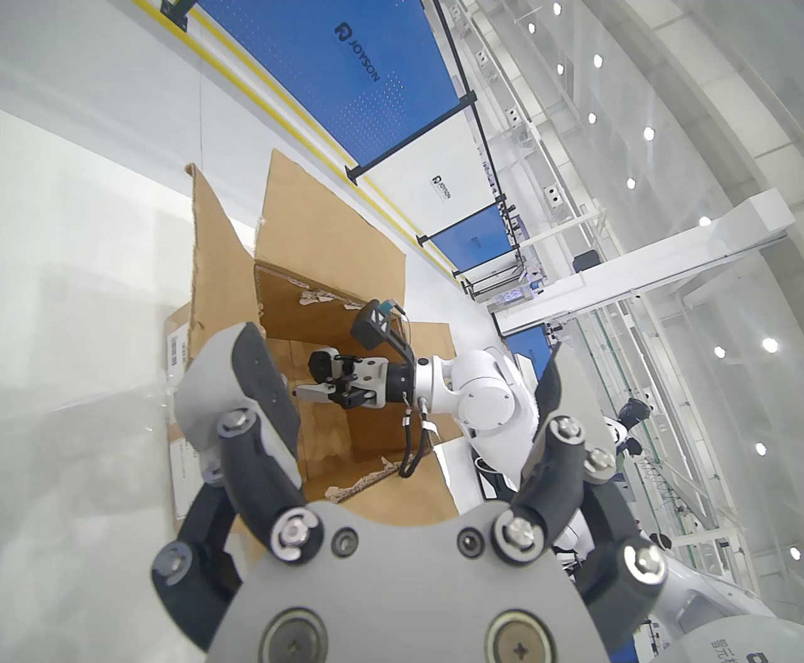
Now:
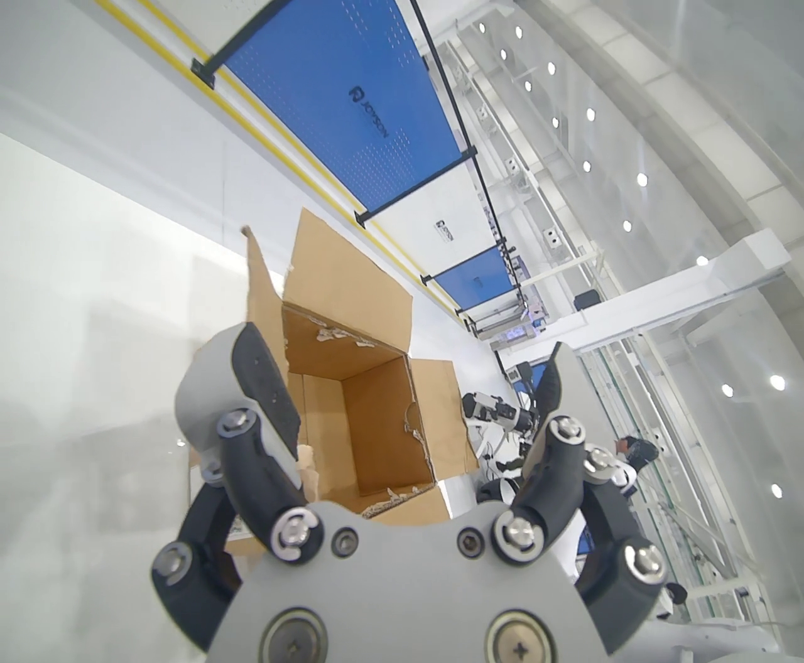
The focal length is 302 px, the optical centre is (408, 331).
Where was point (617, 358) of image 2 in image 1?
[613, 319]
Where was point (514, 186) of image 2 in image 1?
[515, 140]
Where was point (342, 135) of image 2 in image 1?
[328, 79]
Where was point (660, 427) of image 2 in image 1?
[651, 387]
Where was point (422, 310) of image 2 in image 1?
[417, 271]
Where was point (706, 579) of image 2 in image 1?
[688, 529]
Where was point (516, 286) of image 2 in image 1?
[515, 247]
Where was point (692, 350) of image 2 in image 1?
[688, 311]
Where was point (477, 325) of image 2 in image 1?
[474, 287]
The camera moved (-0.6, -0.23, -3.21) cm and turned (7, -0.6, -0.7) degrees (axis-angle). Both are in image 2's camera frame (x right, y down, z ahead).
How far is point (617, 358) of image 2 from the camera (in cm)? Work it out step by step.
Same point in image 1: (613, 319)
Lens distortion: small
Without the rotation = (613, 319) rotated by (-7, 0.6, 0.7) degrees = (618, 359)
Shift in x = 618 - 617 = 1 px, too small to triangulate
Depth ~ 697.0 cm
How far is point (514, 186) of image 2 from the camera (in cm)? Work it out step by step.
Same point in image 1: (515, 140)
Lens distortion: small
Without the rotation = (515, 140) rotated by (-7, 0.6, 0.7) degrees = (513, 189)
Shift in y = 189 - 186 = 3 px, too small to triangulate
Depth ~ 683.9 cm
